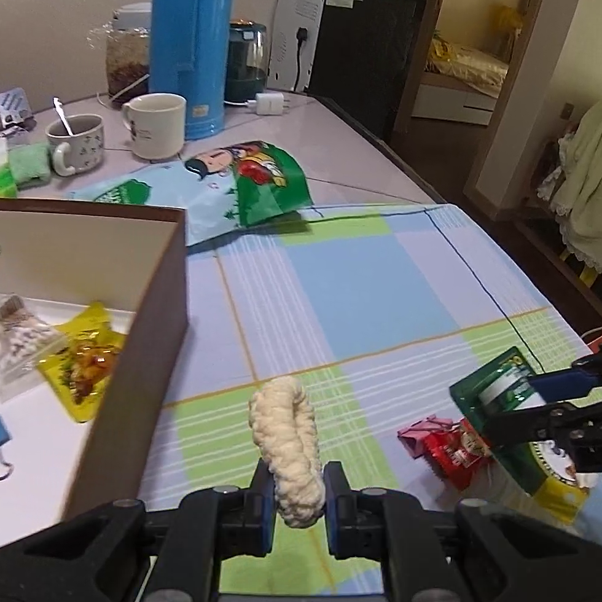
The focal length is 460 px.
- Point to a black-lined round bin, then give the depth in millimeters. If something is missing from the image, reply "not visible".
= not visible
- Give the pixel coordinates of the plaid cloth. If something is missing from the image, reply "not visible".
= (373, 300)
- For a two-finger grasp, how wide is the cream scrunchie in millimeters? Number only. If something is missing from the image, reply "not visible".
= 19
